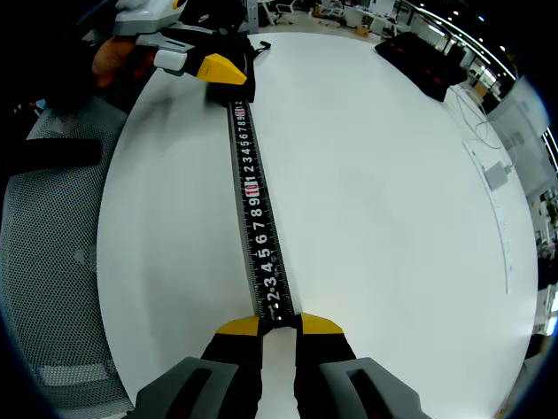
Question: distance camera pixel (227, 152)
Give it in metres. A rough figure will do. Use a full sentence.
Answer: The estimated depth of pixel (227, 152) from the camera is 0.17 metres.

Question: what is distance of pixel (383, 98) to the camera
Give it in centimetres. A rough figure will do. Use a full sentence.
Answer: Pixel (383, 98) sits 22 centimetres from the camera.

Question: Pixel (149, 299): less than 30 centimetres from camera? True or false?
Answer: True

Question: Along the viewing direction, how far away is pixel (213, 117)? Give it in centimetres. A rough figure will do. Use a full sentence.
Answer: Pixel (213, 117) lies at roughly 19 centimetres from the camera.

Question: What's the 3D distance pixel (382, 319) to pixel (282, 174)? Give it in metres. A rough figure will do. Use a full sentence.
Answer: Pixel (382, 319) and pixel (282, 174) sit about 0.15 metres from each other.

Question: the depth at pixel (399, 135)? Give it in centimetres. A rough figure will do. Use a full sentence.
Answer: The camera sees pixel (399, 135) at a depth of 19 centimetres.

